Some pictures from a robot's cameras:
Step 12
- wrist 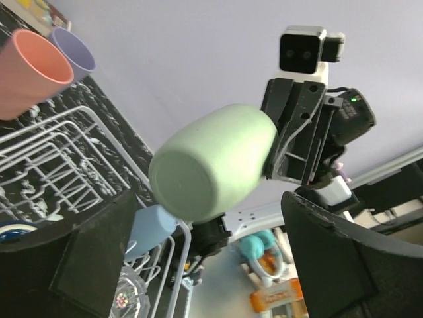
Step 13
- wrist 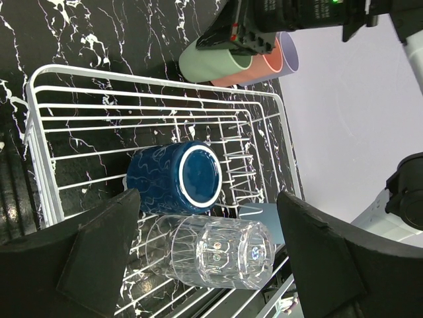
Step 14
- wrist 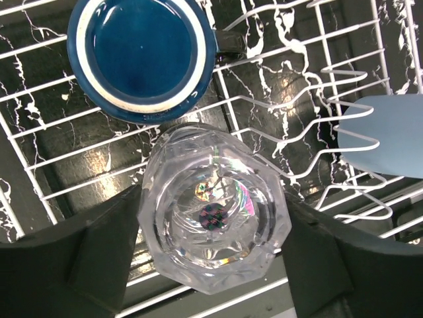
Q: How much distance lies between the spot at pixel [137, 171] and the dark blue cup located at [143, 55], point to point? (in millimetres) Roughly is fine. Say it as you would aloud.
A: One hundred thirty-seven millimetres.
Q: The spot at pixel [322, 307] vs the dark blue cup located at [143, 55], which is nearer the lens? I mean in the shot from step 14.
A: The spot at pixel [322, 307].
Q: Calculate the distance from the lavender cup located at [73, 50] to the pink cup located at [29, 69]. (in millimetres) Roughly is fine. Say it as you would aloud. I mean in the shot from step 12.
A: One hundred sixty-one millimetres.
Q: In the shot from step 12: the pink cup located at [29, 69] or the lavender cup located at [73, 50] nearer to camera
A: The pink cup.
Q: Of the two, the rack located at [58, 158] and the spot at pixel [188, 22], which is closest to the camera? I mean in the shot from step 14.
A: The spot at pixel [188, 22].
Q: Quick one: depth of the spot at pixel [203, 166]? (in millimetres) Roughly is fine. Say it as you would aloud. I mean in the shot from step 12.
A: One hundred fifty-one millimetres.
